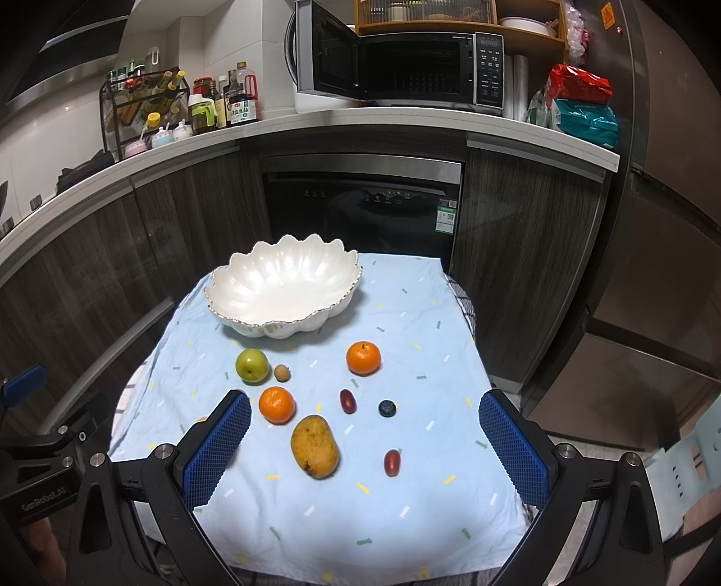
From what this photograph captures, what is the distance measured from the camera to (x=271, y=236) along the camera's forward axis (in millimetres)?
882

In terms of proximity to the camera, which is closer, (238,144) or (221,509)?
(221,509)

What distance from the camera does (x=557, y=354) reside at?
0.601 meters

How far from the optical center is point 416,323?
1.467ft

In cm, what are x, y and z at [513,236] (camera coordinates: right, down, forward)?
(33.5, -16.7, 54.6)

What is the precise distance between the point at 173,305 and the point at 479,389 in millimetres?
755

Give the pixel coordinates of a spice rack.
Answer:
[144, 108]

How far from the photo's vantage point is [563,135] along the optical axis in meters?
0.342

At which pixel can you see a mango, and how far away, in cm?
(314, 446), 25.9 cm

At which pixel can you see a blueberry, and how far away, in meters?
(387, 408), 0.320 meters

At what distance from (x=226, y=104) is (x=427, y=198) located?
798 millimetres

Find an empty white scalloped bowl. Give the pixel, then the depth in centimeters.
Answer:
(284, 284), 54.5 centimeters

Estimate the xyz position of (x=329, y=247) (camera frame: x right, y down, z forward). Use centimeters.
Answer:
(-7.3, -13.0, 55.1)

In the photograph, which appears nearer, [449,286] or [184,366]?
[184,366]

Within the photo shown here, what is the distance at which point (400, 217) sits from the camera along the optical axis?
0.650 m

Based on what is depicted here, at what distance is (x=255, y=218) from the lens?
2.745ft

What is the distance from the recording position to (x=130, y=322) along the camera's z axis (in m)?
0.514

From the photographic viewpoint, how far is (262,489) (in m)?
0.242

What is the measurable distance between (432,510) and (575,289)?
0.597 metres

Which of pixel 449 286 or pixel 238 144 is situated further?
pixel 238 144

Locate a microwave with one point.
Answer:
(401, 67)

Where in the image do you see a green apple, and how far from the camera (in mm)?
(252, 365), 346 mm

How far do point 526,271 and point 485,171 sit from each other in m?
0.252
